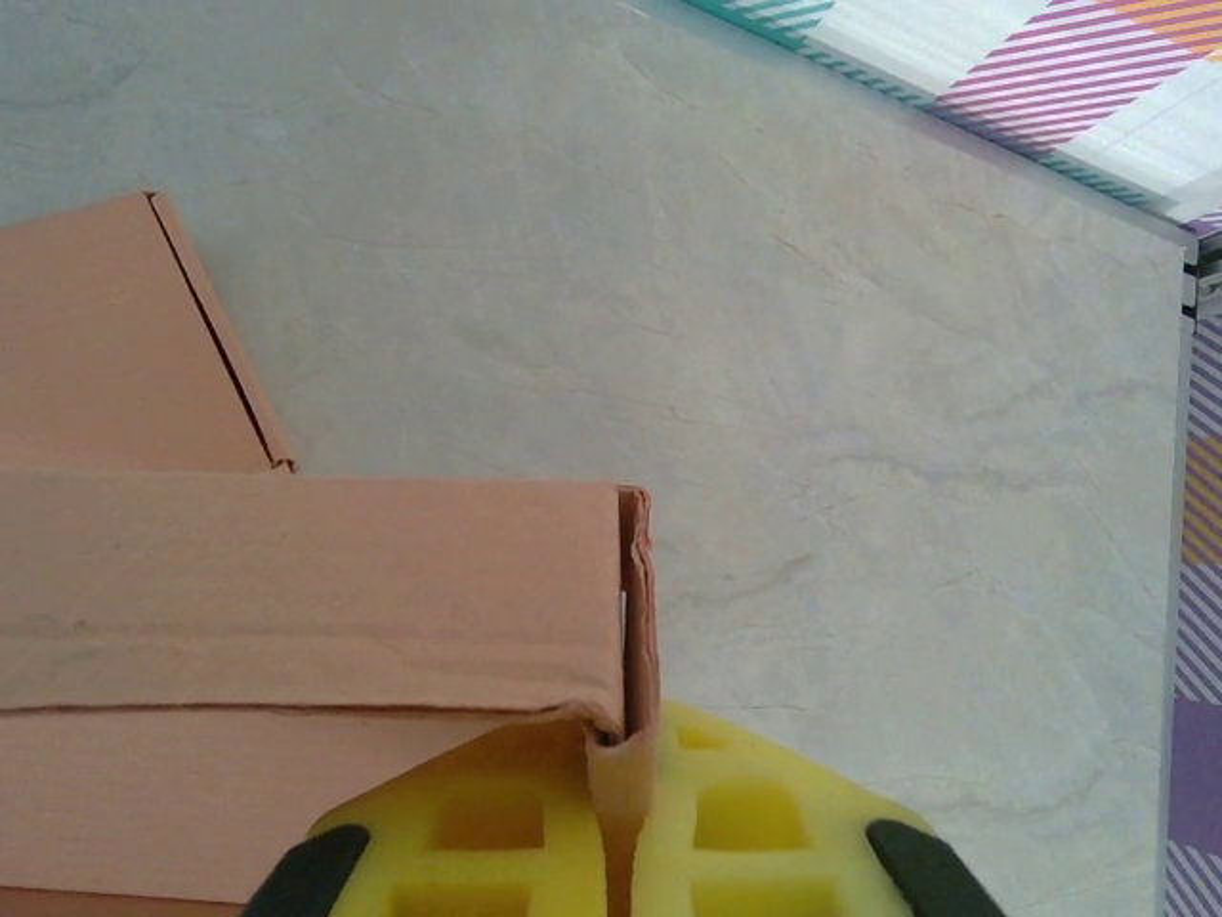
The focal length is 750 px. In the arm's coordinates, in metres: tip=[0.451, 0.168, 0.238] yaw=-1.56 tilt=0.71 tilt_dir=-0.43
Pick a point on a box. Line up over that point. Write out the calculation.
Box: at (125, 367)
Spot straight below the gripper: (420, 642)
Offset right in the picture ≈ -0.100 m
Offset up in the picture ≈ 0.091 m
Picture right, in the arm's axes = (cos(yaw), sin(yaw)) = (cos(-1.56), sin(-1.56)) = (0.011, -1.000)
Picture up, in the arm's axes = (-sin(yaw), cos(yaw)) = (1.000, 0.011)
Move = offset right × picture right + offset up × picture up = -0.100 × (0.011, -1.000) + 0.091 × (1.000, 0.011) = (0.090, 0.101) m
New position = tip + move = (0.451, 0.168) + (0.090, 0.101) = (0.541, 0.269) m
Distance to move = √(0.090² + 0.101²) = 0.135 m
Lined up already (within 0.02 m)? 0.135 ≥ 0.02, so no
